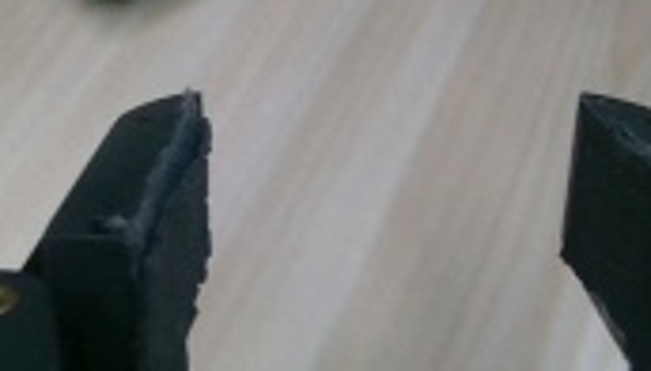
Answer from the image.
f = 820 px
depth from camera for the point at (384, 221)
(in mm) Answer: I'd say 183 mm.
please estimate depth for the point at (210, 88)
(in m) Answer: That's 0.20 m.
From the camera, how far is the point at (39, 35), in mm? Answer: 209 mm or so.
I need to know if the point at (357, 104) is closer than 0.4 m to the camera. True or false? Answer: True
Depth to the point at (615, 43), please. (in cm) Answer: It's roughly 21 cm from the lens.
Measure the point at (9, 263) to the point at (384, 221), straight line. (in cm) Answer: Close to 8 cm.
